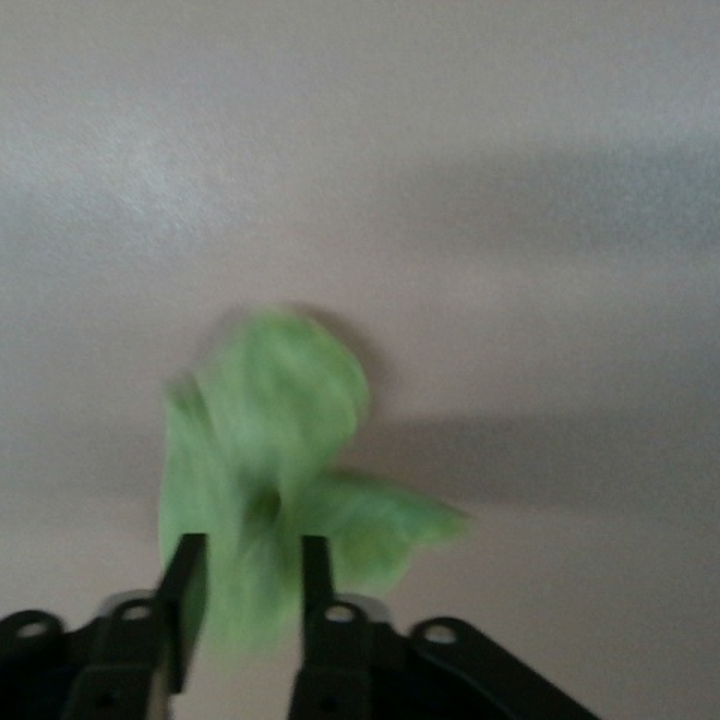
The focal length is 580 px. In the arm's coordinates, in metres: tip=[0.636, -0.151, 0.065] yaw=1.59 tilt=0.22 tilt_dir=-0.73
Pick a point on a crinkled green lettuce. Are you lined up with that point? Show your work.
Crinkled green lettuce: at (267, 435)
Where the gripper would land: (279, 506)
Gap right in the picture ≈ -0.004 m
Gap up in the picture ≈ 0.026 m
Picture right, in the arm's axes = (cos(yaw), sin(yaw)) = (cos(1.59), sin(1.59)) = (-0.019, 1.000)
Picture up, in the arm's axes = (-sin(yaw), cos(yaw)) = (-1.000, -0.019)
Move = gap right × picture right + gap up × picture up = -0.004 × (-0.019, 1.000) + 0.026 × (-1.000, -0.019) = (-0.026, -0.004) m
Goal = tip + move = (0.636, -0.151) + (-0.026, -0.004) = (0.610, -0.155) m
Distance to move = √((-0.026)² + (-0.004)²) = 0.026 m
Lined up (within 0.02 m)? 0.026 ≥ 0.02, so no
